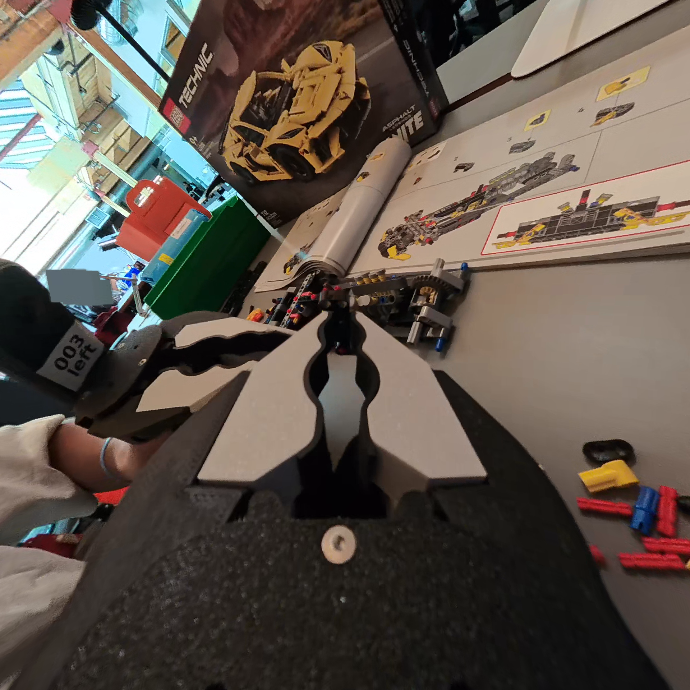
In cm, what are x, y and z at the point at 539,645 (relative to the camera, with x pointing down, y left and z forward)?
(4.1, -2.6, 3.9)

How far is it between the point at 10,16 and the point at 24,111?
1465 millimetres

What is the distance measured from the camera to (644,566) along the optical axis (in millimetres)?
96

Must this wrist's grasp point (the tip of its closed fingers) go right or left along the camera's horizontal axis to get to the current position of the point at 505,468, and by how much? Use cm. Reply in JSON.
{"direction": "right", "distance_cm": 3.7}

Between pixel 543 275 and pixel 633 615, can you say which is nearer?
pixel 633 615

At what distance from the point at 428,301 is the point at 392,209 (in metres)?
0.172

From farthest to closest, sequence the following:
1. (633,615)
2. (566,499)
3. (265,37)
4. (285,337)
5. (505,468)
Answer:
1. (265,37)
2. (285,337)
3. (566,499)
4. (633,615)
5. (505,468)

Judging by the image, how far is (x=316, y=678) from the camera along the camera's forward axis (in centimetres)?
3.7

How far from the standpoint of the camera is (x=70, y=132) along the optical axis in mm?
4804

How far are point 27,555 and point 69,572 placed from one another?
3.8 cm

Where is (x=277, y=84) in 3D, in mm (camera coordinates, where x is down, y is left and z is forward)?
(-339, 88, 378)

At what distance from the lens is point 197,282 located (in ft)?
1.829

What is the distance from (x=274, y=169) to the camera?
49.4 centimetres

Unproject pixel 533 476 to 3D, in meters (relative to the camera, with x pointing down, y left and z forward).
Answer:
(0.029, -0.042, 0.064)

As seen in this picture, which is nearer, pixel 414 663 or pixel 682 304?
pixel 414 663

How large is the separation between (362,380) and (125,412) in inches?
5.84

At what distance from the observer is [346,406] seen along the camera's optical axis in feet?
0.737

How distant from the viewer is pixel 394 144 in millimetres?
351

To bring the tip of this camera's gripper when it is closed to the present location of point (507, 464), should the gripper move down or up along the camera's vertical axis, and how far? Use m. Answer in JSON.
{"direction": "down", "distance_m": 0.043}

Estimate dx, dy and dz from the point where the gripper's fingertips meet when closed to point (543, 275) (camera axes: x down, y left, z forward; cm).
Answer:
(-2.7, -12.1, 2.3)

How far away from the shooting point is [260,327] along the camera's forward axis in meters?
0.173

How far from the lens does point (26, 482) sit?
0.238 meters

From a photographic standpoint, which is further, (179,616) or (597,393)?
(597,393)

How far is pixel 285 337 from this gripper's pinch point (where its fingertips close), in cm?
3.8

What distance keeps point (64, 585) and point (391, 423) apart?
0.315 metres

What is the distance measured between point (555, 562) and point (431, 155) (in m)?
0.386

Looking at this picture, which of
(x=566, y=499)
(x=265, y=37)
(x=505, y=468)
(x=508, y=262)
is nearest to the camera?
(x=505, y=468)
